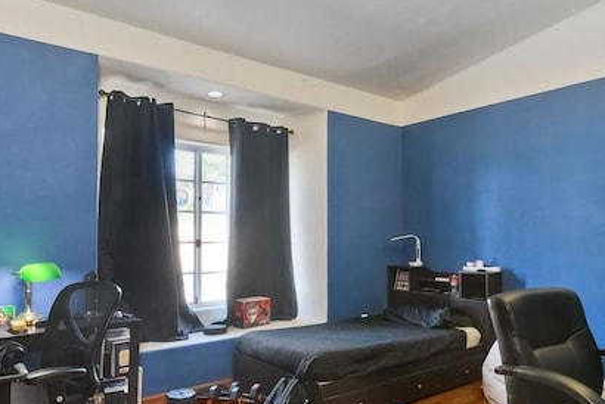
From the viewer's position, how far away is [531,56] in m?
4.00

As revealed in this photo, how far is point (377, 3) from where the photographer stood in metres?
3.19

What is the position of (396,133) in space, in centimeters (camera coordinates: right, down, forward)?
(101, -73, 497)

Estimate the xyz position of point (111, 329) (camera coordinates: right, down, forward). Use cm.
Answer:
(-118, 79, 264)

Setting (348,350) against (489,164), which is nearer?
(348,350)

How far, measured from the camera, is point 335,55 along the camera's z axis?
3.86 meters

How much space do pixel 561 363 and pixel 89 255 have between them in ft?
9.02

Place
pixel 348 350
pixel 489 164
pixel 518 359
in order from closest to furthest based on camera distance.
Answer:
pixel 518 359, pixel 348 350, pixel 489 164

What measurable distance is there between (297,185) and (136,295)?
194 cm

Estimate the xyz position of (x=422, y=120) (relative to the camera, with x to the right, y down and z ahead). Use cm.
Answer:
(125, -85, 480)

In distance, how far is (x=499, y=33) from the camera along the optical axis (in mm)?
3822

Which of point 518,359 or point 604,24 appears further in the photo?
point 604,24

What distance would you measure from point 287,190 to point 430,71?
1.76 m

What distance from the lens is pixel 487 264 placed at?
4.16 metres

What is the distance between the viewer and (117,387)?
2.58m

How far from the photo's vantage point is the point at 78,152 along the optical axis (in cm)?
292

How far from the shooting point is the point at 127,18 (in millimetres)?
3064

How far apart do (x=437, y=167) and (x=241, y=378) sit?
2798 mm

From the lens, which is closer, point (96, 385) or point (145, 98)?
point (96, 385)

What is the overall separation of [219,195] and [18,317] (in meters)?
2.09

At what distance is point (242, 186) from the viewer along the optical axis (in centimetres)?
410

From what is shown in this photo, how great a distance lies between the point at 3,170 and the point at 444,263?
3.80 meters

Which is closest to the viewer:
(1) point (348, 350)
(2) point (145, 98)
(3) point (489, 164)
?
(1) point (348, 350)
